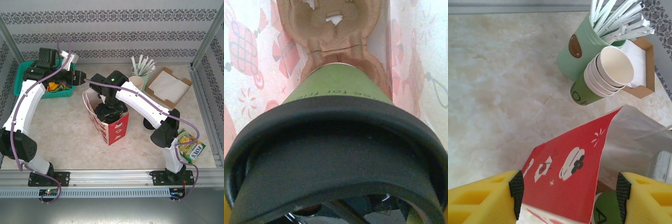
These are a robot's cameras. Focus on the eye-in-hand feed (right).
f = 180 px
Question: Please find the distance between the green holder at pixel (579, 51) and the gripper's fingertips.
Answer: around 37.1 centimetres

